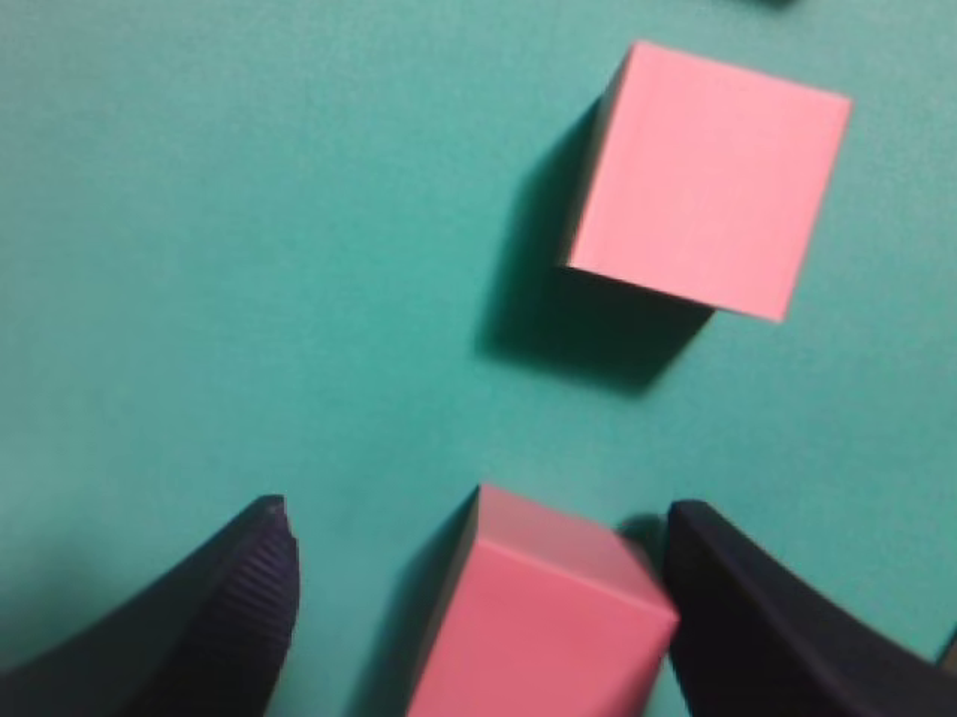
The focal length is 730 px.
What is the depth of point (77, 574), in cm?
13.2
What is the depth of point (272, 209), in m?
0.126
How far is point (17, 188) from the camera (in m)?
0.124
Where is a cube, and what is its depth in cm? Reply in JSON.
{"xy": [557, 626], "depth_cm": 10.6}
